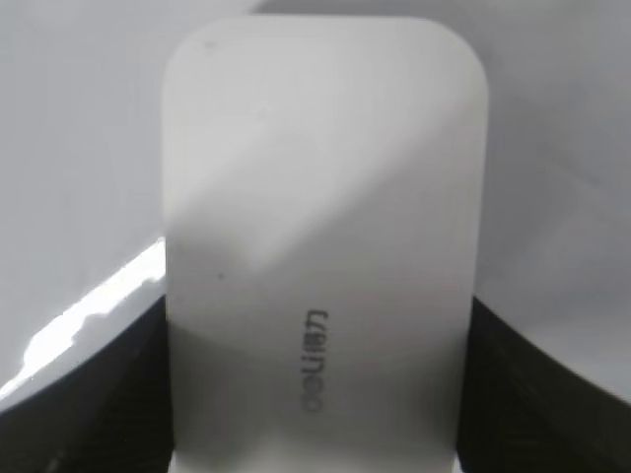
Give me the range from the camera to the spot at <369, 379>. Report lengths in centimetres.
~9.6 centimeters
Work out how far the spot at <292, 308> is from the camera's viewpoint. Report lengths in centimetres.
~9.4 centimeters
How far away from the viewer does the spot at <241, 38> sit (centimetres)?
~8.6 centimeters
